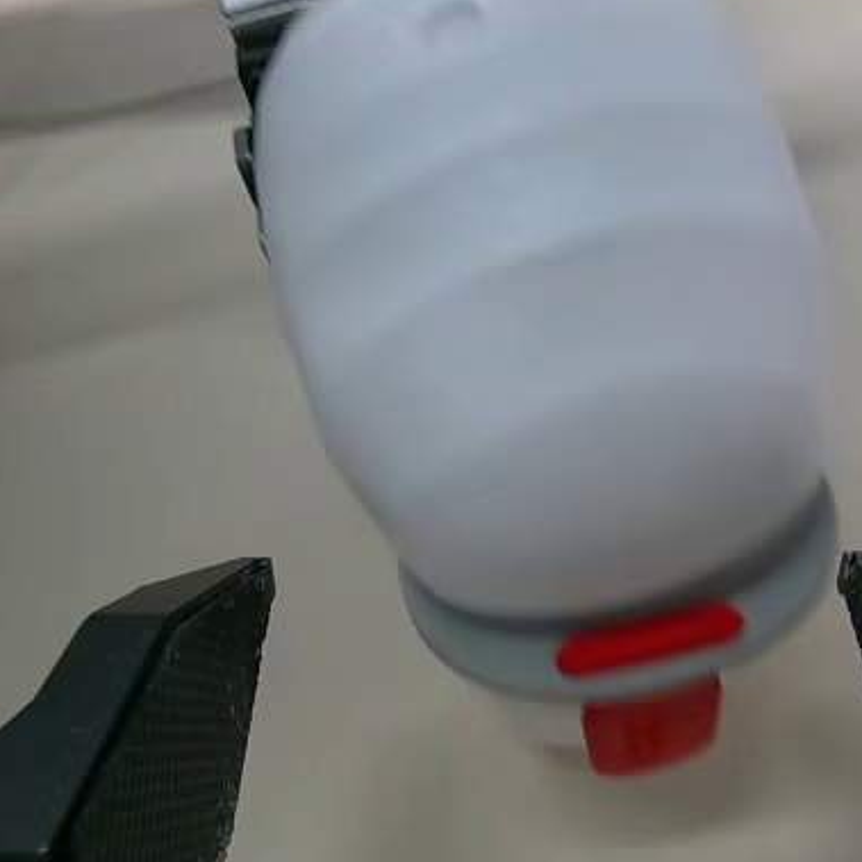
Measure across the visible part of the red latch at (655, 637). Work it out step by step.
True size ≈ 1.9 cm
Edges: (556, 662), (741, 617)
Apparent size = √((741 - 556)² + (662 - 617)²) = 190 px
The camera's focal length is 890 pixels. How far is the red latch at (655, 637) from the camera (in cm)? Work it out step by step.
Distance from the camera = focal length · true size / apparent size = 890 · 1.9 / 190 = 8.9 cm
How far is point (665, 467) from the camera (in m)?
0.079
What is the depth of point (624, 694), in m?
0.091
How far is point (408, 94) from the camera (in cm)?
8.6
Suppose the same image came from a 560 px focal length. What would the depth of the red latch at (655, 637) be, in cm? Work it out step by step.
Distance from the camera = focal length · true size / apparent size = 560 · 1.9 / 190 = 5.6 cm
